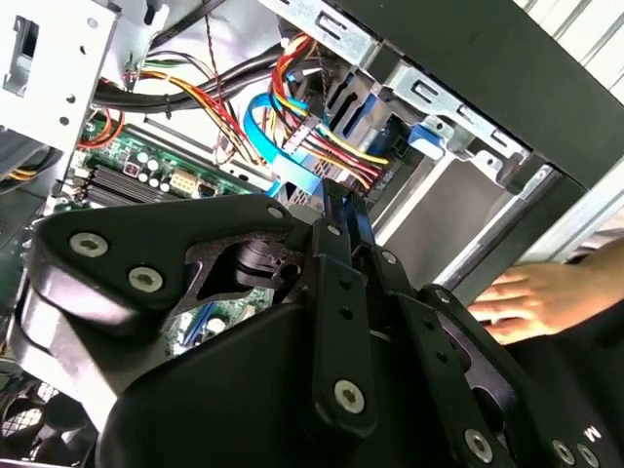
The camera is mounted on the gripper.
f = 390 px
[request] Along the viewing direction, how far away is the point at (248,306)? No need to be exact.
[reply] 42 cm
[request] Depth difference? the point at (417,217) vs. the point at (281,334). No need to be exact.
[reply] 22 cm
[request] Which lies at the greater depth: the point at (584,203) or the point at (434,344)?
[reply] The point at (584,203)
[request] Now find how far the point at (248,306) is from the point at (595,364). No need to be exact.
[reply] 48 cm
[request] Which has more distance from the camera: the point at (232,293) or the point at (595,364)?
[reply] The point at (595,364)
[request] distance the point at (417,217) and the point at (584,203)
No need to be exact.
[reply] 25 cm
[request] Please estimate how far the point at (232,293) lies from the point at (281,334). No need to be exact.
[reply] 3 cm
